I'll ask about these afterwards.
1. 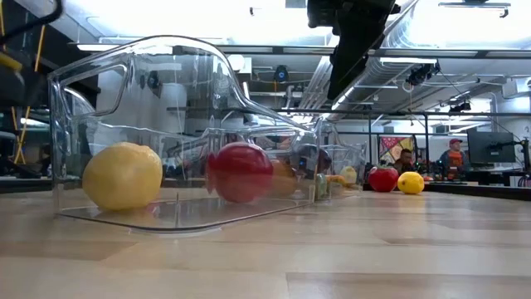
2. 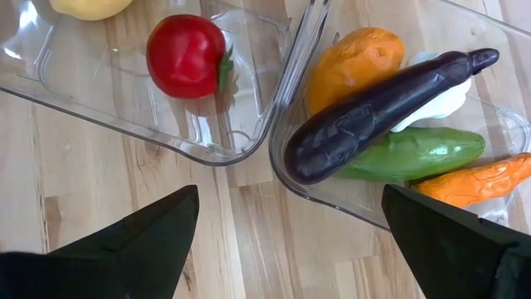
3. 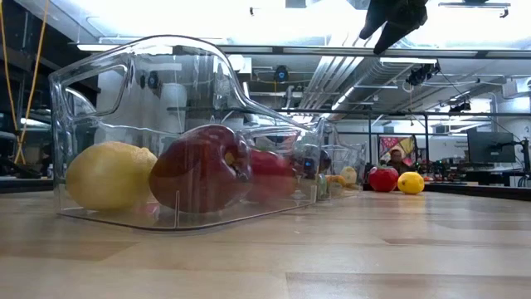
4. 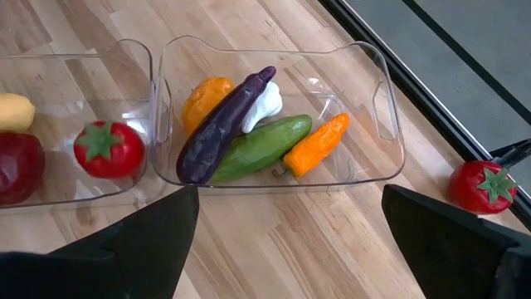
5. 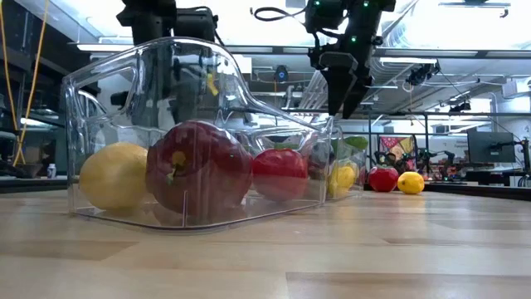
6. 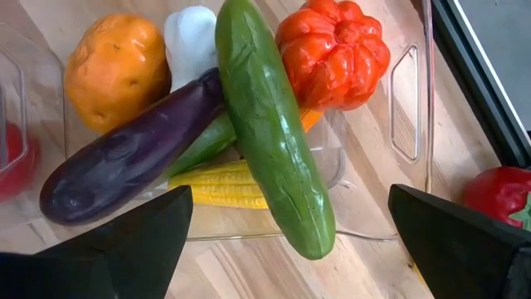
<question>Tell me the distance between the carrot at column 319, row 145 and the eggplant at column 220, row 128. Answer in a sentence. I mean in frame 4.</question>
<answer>Measured point to point, the carrot at column 319, row 145 and the eggplant at column 220, row 128 are 131 millimeters apart.</answer>
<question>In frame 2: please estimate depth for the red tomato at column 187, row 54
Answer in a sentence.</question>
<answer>From the look of it, the red tomato at column 187, row 54 is 212 millimeters from the camera.</answer>
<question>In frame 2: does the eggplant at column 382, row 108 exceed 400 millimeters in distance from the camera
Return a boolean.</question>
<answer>False</answer>
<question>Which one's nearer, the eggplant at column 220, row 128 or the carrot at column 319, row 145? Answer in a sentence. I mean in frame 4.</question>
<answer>Between the eggplant at column 220, row 128 and the carrot at column 319, row 145, the lens is nearest to the eggplant.</answer>
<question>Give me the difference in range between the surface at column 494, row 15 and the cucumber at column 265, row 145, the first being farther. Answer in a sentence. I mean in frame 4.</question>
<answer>The additional distance from the camera to the surface at column 494, row 15, beyond the cucumber at column 265, row 145, is 1412 millimeters.</answer>
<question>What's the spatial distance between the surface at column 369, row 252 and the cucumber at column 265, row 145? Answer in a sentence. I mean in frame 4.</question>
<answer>The real-world distance between the surface at column 369, row 252 and the cucumber at column 265, row 145 is approximately 191 millimeters.</answer>
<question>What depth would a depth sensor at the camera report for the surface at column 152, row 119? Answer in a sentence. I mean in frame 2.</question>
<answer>From the look of it, the surface at column 152, row 119 is 266 millimeters from the camera.</answer>
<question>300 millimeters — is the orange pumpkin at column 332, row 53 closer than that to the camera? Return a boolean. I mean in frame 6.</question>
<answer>True</answer>
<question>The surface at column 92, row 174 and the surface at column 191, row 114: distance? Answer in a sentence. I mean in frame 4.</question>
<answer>The vector from the surface at column 92, row 174 to the surface at column 191, row 114 has a length of 128 millimeters.</answer>
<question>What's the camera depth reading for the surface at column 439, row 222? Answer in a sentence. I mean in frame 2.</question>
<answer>The surface at column 439, row 222 lies at roughly 77 millimeters from the camera.</answer>
